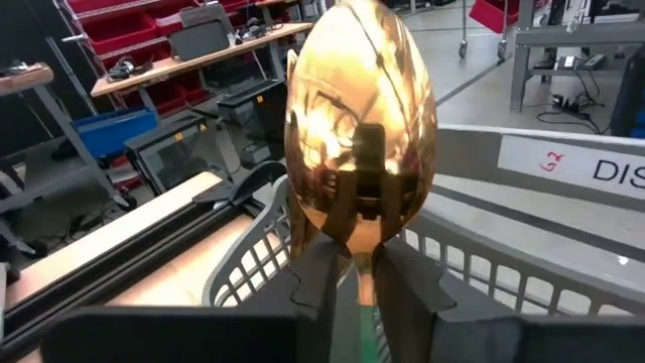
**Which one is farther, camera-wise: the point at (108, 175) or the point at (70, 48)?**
The point at (70, 48).

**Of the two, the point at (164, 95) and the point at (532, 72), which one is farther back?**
The point at (164, 95).

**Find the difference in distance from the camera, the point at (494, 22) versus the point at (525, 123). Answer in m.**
Approximately 1.0 m.

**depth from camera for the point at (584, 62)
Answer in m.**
Approximately 2.0 m.

